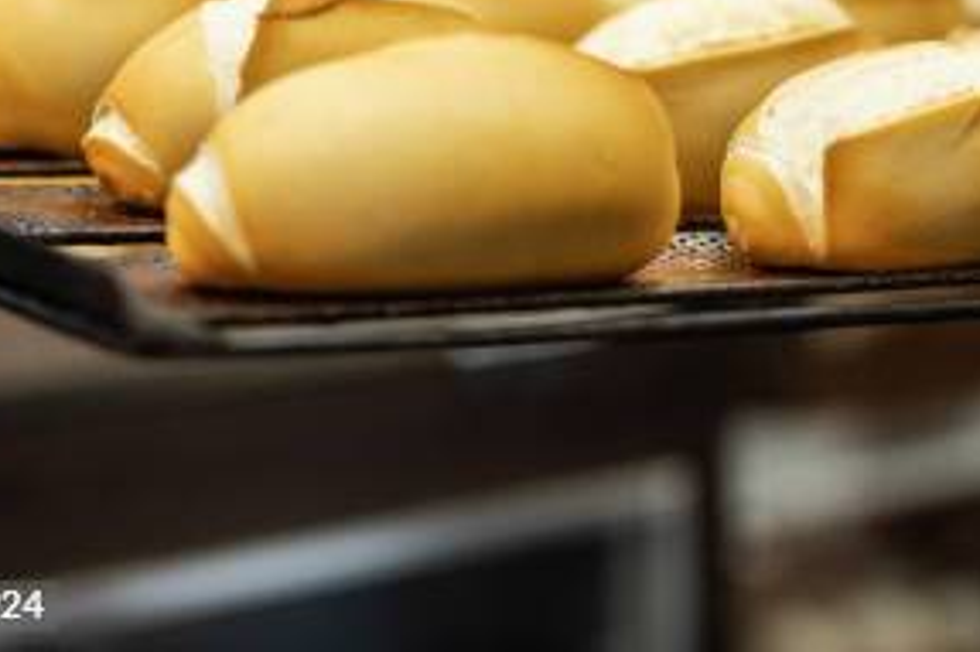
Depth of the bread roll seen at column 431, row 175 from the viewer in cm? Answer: Roughly 98.6 cm from the viewpoint.
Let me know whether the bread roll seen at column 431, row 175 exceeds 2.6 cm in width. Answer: Yes.
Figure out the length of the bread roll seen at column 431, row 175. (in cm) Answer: Probably 12.0 cm.
